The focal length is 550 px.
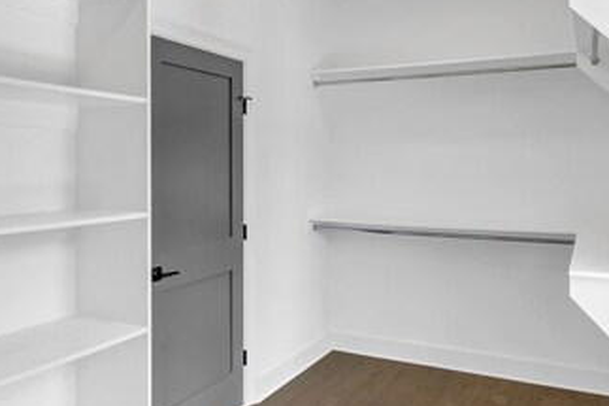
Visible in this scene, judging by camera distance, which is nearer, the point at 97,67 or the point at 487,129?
the point at 97,67

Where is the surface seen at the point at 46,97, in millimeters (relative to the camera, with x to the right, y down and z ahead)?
(-883, -368, 1886)

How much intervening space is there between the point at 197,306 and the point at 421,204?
5.74 feet

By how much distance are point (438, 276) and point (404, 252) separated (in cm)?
29

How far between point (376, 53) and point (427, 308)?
1.83m

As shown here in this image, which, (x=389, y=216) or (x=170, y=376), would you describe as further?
(x=389, y=216)

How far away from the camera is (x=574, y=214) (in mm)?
3346

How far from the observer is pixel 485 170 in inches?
141

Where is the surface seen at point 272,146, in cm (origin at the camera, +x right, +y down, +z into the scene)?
(-19, -36, 337)

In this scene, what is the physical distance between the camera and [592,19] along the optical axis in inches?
65.8

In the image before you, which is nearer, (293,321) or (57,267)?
(57,267)

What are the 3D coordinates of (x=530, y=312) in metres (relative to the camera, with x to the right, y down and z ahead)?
(1.46, 0.69, 3.51)

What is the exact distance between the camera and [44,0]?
1.98 metres

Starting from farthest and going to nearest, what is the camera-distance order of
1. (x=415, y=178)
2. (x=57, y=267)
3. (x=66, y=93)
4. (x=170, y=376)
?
1. (x=415, y=178)
2. (x=170, y=376)
3. (x=57, y=267)
4. (x=66, y=93)

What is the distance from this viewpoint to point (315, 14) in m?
3.76

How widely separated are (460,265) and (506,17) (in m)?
1.66

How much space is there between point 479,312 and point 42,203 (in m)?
2.78

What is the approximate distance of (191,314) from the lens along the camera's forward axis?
9.26 ft

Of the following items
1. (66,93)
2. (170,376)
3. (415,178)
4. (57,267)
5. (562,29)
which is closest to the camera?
(66,93)

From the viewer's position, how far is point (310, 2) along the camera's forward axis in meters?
3.69

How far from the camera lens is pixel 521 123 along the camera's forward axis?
346 cm

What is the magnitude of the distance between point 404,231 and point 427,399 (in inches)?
39.4

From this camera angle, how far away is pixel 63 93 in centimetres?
177
